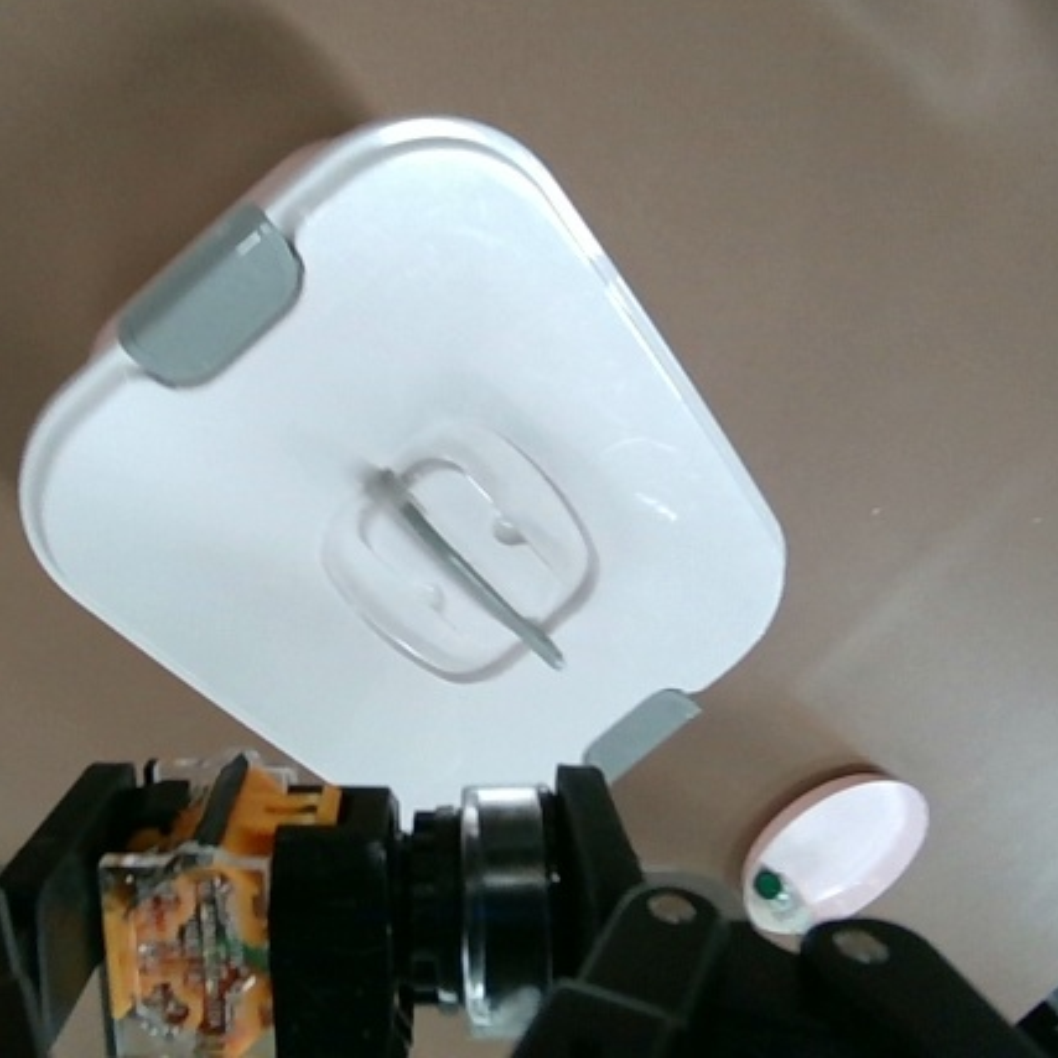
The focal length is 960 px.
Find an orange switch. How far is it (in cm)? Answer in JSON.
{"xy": [209, 935], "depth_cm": 13.0}
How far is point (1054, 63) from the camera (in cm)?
55.0
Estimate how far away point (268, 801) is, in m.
0.141
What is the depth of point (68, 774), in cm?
58.1
